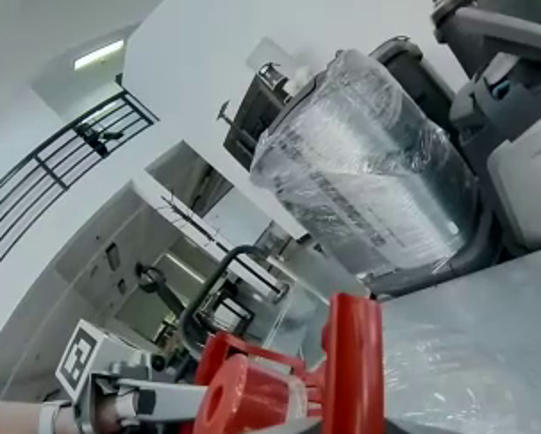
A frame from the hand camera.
Prompt: Which one is deeper in the image, the spot at <261, 49> or the spot at <343, 240>?
Response: Probably the spot at <261, 49>.

Prompt: Which is nearer to us in this shot, the spot at <447, 91> or the spot at <249, 100>?
Response: That would be the spot at <447, 91>.

Prompt: Camera-to-spot at <291, 311> range?
Response: Roughly 108.8 centimetres from the viewpoint.

Prompt: What distance separates the spot at <261, 49> from the spot at <249, 100>?
Response: Close to 57.6 centimetres.

